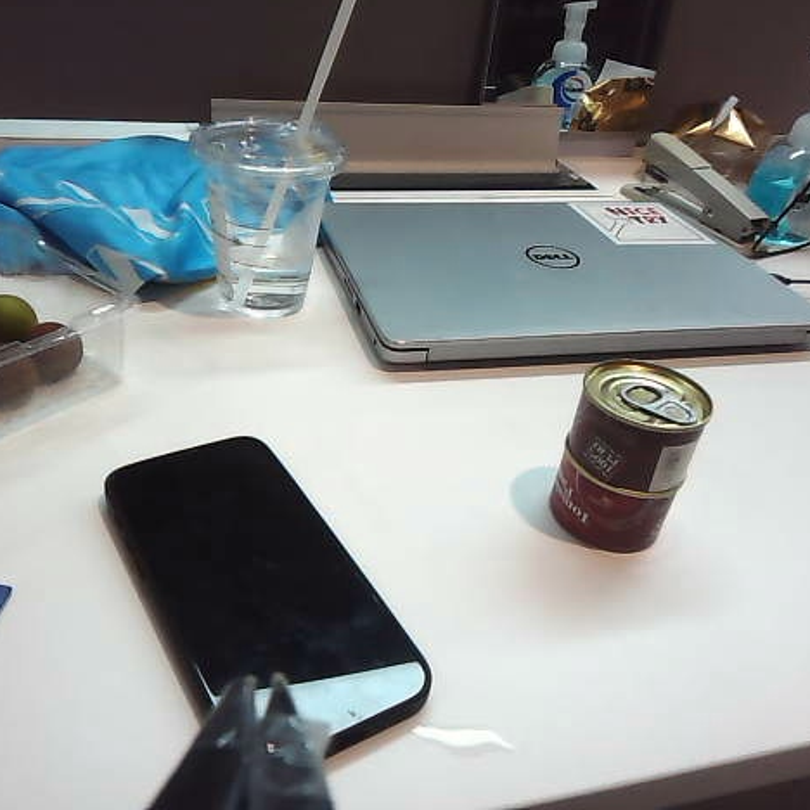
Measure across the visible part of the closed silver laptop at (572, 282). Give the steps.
Physical span ≈ 32.4 cm
Edge pixels: (337, 280), (779, 285)
Span in the image = √((779 - 337)² + (285 - 280)²) = 442 px
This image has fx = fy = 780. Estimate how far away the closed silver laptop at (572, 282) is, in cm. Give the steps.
Depth = focal length × physical span / span in the image = 780 × 32.4 / 442 = 57.2 cm
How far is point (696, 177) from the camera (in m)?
0.712
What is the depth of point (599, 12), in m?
0.931
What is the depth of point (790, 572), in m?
0.364
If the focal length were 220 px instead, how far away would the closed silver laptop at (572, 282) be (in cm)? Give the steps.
Depth = focal length × physical span / span in the image = 220 × 32.4 / 442 = 16.1 cm
